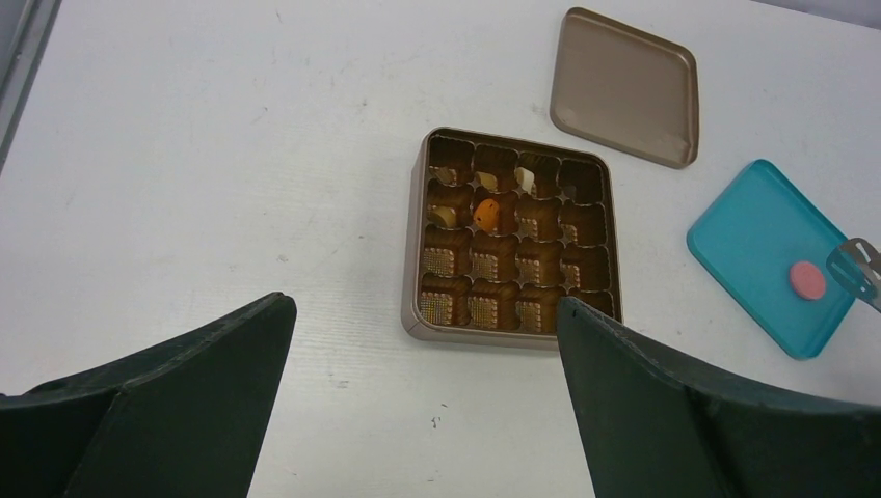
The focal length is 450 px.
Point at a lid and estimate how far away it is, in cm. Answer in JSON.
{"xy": [623, 89], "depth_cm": 54.6}
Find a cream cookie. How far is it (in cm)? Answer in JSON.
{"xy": [526, 178], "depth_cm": 43.4}
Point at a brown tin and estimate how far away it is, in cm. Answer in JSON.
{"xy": [411, 259], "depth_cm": 38.4}
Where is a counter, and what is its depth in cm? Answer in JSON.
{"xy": [208, 156], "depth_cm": 40.4}
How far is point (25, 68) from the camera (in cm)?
39.5
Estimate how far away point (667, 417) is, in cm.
7.7
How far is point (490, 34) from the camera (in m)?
0.525
